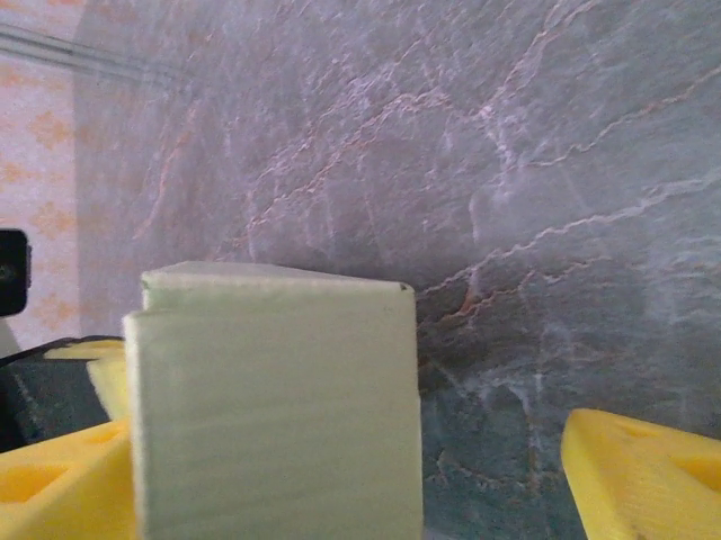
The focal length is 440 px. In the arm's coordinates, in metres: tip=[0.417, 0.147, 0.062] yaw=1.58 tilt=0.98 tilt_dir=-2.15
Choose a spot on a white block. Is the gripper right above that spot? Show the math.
White block: pixel (276, 407)
Spot straight below the gripper: (366, 431)
Gap right in the picture ≈ 0.010 m (as if seen from straight overhead; perspective puts the point's pixel left of the landing spot)
Gap up in the picture ≈ 0.012 m
Picture right, in the arm's axes = (cos(yaw), sin(yaw)) = (cos(1.58), sin(1.58)) = (-0.009, 1.000)
Picture up, in the arm's axes = (-sin(yaw), cos(yaw)) = (-1.000, -0.009)
Move = gap right · picture right + gap up · picture up = 0.010 · (-0.009, 1.000) + 0.012 · (-1.000, -0.009) = (-0.012, 0.010) m
New position = tip + move = (0.417, 0.147) + (-0.012, 0.010) = (0.405, 0.157) m
Distance to move = √((-0.012)² + 0.010²) = 0.016 m
Lined up (within 0.02 m)? 0.016 < 0.02, so yes
